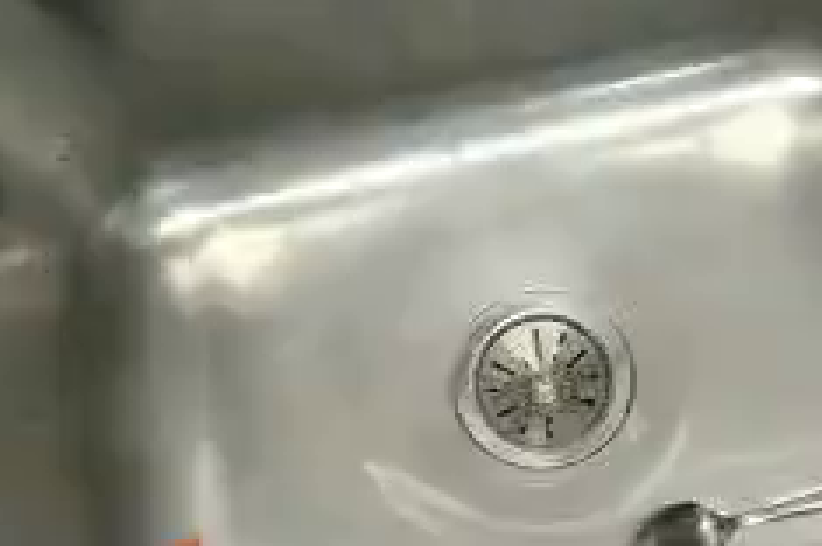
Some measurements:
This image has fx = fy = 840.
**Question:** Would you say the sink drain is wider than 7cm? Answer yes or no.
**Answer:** Yes

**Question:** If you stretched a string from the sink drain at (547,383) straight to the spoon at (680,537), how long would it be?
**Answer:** 12.1cm

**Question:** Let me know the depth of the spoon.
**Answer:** 48.9cm

